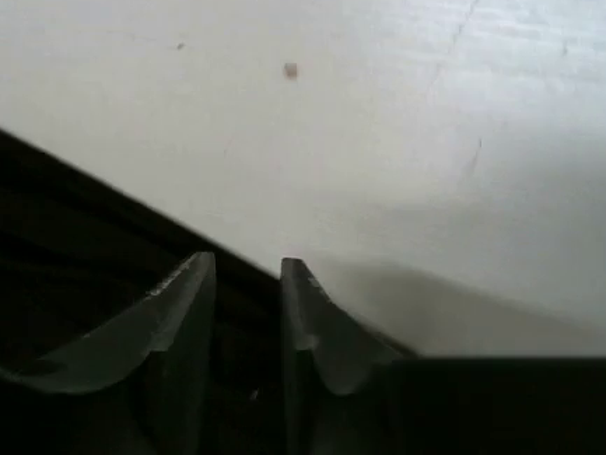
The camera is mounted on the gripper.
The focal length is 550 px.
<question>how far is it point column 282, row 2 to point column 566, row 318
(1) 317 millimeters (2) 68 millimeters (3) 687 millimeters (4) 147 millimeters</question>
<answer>4</answer>
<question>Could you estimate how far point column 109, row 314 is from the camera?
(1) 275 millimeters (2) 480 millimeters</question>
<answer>1</answer>
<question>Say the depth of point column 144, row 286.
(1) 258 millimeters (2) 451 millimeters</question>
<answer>1</answer>
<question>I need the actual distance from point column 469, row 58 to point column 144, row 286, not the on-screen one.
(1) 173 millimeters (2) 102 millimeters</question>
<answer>1</answer>
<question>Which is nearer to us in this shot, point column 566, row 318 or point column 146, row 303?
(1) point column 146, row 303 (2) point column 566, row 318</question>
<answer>1</answer>
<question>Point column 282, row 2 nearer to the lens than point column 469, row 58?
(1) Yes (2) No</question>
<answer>2</answer>
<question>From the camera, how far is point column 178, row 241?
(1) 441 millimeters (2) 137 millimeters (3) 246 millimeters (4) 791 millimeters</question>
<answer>3</answer>
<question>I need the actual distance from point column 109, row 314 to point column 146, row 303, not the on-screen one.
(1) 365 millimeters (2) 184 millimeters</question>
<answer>2</answer>
